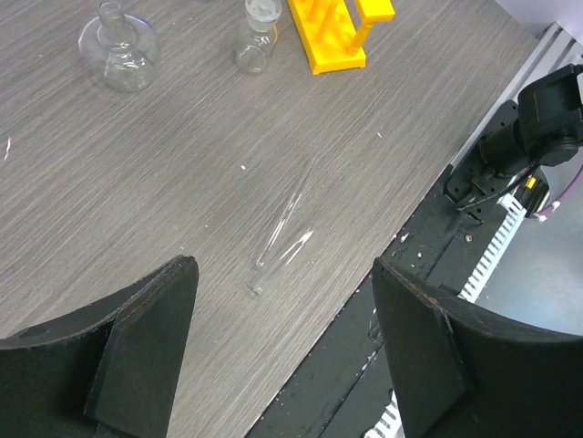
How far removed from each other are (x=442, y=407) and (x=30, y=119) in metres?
0.450

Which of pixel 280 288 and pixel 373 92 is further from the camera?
pixel 373 92

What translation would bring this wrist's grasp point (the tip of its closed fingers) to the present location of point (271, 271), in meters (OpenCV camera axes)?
(-0.020, 0.037, 0.243)

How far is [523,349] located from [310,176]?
0.383 metres

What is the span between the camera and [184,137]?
0.406 meters

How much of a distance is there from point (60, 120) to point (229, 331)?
28.7 cm

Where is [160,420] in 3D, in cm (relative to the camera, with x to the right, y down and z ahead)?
(-4.0, 6.0, 10.7)

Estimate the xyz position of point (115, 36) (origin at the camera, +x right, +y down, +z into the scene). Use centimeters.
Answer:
(-17.5, -18.2, 35.0)

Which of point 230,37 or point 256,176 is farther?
point 230,37

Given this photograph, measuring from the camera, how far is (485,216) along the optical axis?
0.467 m

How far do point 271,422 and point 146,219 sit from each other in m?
0.244

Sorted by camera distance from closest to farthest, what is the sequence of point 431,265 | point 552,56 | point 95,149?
1. point 95,149
2. point 431,265
3. point 552,56

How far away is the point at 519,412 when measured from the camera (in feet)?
0.197

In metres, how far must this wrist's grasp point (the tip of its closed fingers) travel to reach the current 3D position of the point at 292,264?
0.253

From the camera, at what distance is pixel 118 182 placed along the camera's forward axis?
37.8 centimetres

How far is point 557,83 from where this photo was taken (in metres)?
0.368

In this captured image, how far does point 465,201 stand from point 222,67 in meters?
0.352

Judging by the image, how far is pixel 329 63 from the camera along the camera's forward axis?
459mm

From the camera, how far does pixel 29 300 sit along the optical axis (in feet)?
1.093

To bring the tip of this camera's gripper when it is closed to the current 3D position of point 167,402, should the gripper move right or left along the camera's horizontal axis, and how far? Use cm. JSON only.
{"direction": "left", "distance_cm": 3.7}

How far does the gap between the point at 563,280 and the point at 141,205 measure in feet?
1.788

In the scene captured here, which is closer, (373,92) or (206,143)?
(206,143)

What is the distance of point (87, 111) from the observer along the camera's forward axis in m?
0.388

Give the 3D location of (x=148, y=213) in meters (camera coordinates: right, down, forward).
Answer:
(-0.153, -0.007, 0.377)

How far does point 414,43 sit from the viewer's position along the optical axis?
1.708 feet

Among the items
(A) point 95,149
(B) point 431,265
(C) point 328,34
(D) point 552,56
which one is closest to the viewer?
(A) point 95,149

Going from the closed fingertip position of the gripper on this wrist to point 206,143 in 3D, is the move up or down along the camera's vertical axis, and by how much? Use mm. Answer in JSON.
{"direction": "up", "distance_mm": 107}
